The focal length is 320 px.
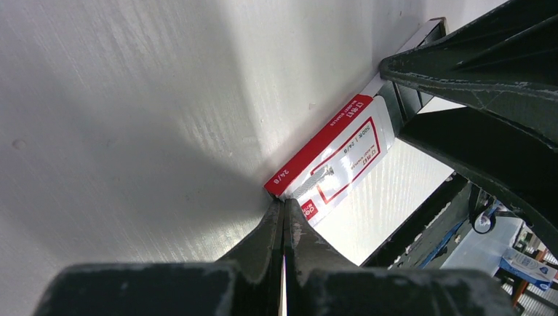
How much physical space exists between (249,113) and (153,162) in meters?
0.039

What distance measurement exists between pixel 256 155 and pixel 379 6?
0.090 meters

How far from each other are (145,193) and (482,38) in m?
0.150

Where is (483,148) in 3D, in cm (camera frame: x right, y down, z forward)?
(9.7, -0.5, 14.5)

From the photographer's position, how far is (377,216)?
22.8 cm

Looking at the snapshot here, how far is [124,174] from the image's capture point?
100mm

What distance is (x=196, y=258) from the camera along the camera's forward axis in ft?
0.431

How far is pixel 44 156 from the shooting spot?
0.084m

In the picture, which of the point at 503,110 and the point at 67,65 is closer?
the point at 67,65

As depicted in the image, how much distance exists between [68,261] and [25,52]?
2.43 inches

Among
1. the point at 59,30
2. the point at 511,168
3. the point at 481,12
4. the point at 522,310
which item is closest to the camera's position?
the point at 59,30

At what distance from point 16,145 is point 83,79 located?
23 millimetres

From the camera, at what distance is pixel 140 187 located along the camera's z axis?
10.4 cm

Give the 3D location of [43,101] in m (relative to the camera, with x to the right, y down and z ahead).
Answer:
(-0.059, -0.014, 0.080)

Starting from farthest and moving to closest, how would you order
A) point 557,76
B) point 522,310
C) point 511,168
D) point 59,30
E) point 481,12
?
1. point 522,310
2. point 481,12
3. point 511,168
4. point 557,76
5. point 59,30

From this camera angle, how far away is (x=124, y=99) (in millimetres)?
91

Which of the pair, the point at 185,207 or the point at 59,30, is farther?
the point at 185,207

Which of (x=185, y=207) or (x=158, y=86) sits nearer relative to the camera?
(x=158, y=86)

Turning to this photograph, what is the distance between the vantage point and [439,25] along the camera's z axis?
0.164 meters

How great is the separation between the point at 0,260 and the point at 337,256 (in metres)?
0.091

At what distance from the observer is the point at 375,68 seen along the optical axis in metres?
0.160

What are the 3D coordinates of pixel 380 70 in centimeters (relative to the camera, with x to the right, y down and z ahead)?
(5.1, -4.4, 15.7)

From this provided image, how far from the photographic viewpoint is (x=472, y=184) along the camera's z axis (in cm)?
35.1
